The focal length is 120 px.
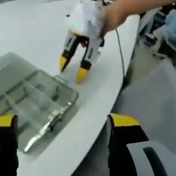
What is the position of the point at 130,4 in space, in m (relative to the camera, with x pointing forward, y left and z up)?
(0.226, -0.109, 0.179)

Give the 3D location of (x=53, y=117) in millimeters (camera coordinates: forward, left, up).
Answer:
(258, 72, -66)

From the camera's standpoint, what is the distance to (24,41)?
413mm

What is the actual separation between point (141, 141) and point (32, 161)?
19.9 cm

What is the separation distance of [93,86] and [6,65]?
0.255 meters

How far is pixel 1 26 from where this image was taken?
1.490ft

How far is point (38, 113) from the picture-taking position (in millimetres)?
254

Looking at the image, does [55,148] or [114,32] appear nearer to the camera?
[55,148]

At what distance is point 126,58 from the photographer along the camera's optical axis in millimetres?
497

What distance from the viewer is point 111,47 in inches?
20.76

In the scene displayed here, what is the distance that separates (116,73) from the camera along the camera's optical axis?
1.363 ft

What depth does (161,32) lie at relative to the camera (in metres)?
2.096

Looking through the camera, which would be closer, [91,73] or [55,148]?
[55,148]

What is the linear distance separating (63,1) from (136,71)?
141.9 cm

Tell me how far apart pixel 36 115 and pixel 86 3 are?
0.819 ft

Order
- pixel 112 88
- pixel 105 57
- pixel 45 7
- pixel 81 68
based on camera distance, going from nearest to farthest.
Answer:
pixel 81 68 < pixel 112 88 < pixel 105 57 < pixel 45 7

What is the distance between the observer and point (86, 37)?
30.1cm
